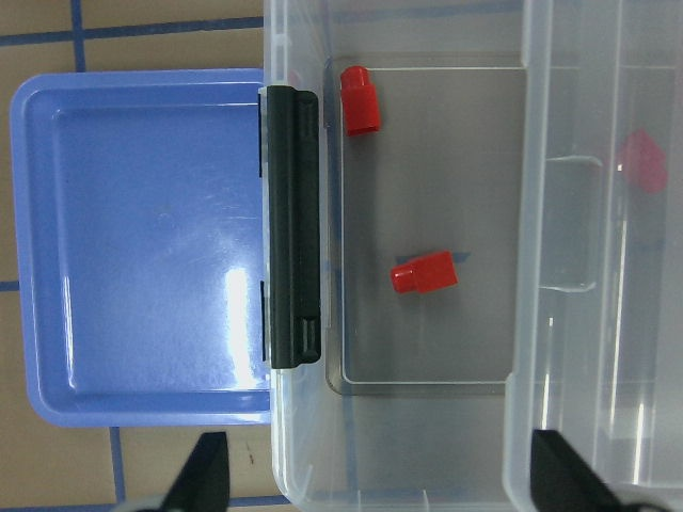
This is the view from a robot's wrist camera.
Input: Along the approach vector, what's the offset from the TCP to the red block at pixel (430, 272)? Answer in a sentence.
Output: The forward distance from the fingertips along the tool axis to the red block at pixel (430, 272) is 291 millimeters.
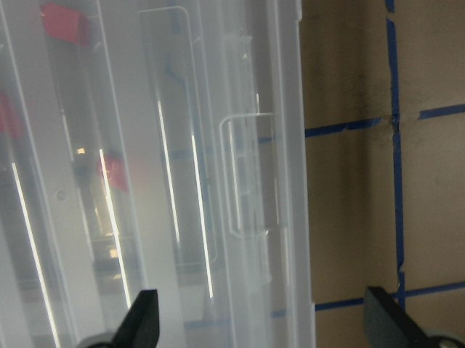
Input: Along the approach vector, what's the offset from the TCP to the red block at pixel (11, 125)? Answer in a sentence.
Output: The forward distance from the fingertips along the tool axis to the red block at pixel (11, 125) is 110 millimeters.
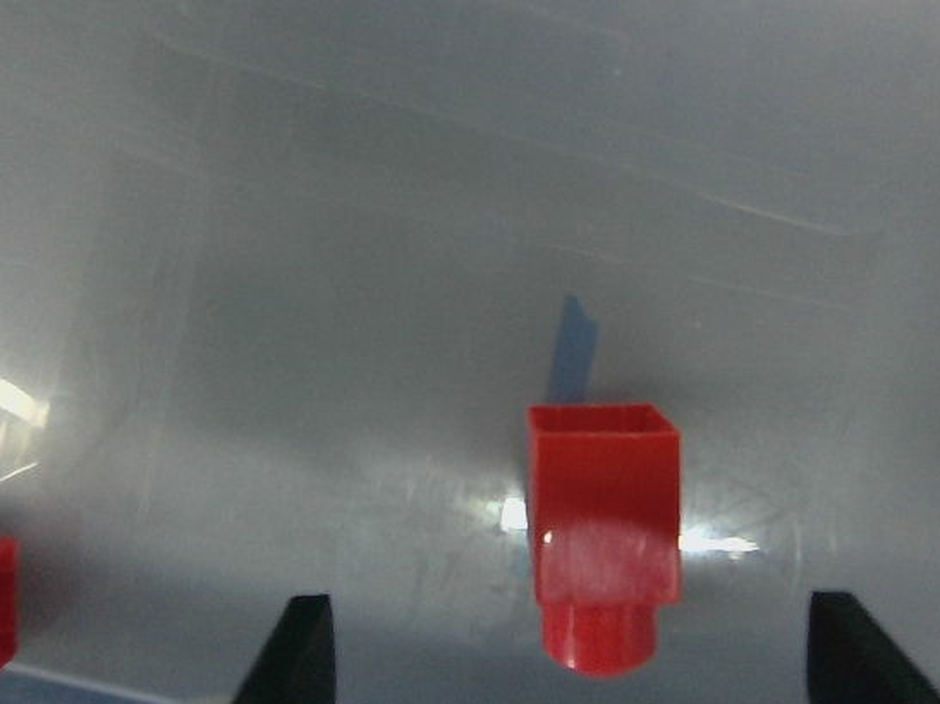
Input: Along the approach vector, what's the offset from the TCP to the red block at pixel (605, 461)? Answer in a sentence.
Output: The forward distance from the fingertips along the tool axis to the red block at pixel (605, 461) is 9 millimeters.
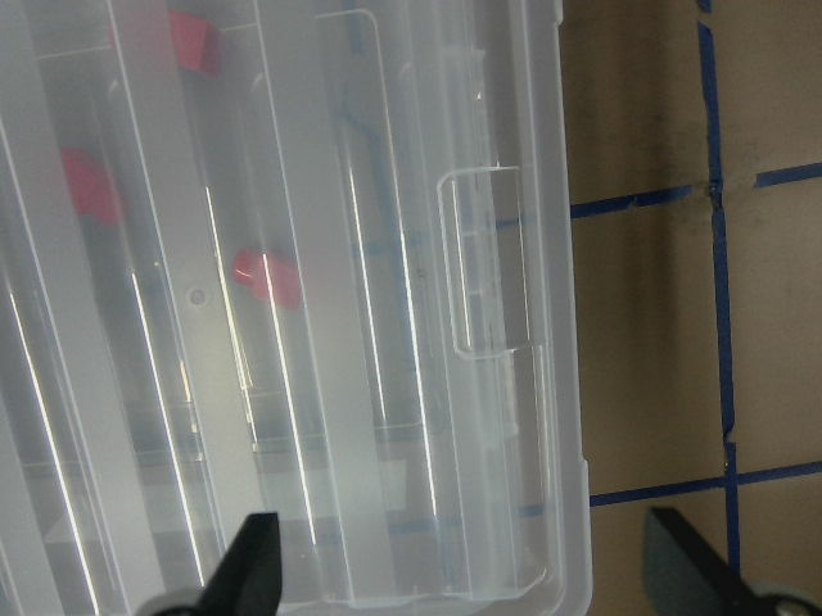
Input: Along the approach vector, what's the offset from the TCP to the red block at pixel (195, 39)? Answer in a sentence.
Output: The forward distance from the fingertips along the tool axis to the red block at pixel (195, 39) is 126 millimeters.
